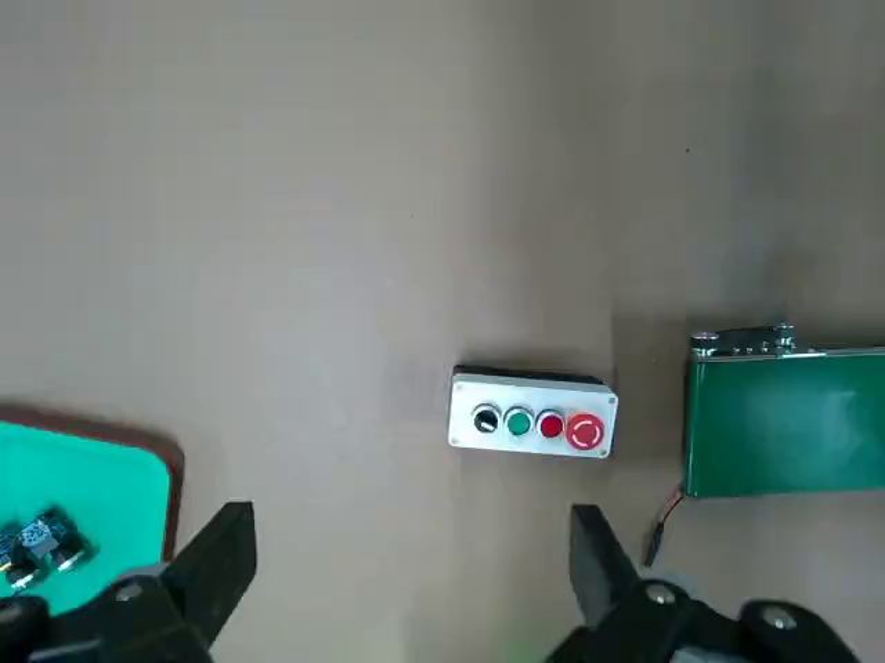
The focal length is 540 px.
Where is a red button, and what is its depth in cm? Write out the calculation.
Location: (585, 431)
Edges: (567, 431), (603, 431)
Size in the image = 603 − 567 = 36 px
Real size ≈ 3.6 cm
Depth = focal length × real size / size in the image = 540 × 3.6 / 36 = 54.0 cm
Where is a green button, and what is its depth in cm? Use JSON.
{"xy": [517, 421], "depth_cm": 54.3}
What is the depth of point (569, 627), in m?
0.68
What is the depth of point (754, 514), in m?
0.65
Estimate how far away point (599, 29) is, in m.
0.54
